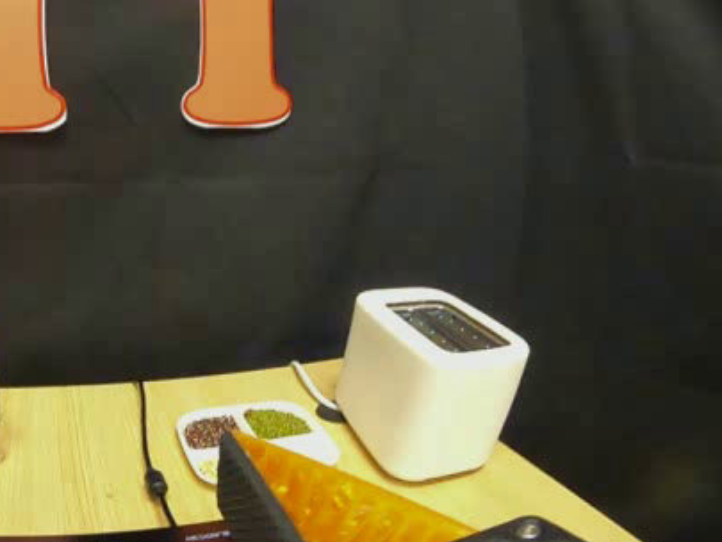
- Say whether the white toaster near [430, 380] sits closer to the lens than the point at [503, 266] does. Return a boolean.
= true
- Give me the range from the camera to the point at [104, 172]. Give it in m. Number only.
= 0.640
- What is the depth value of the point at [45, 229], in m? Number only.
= 0.620
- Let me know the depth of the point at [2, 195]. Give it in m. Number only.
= 0.580
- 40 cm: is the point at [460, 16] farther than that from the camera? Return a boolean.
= true
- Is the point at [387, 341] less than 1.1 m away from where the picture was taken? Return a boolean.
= true
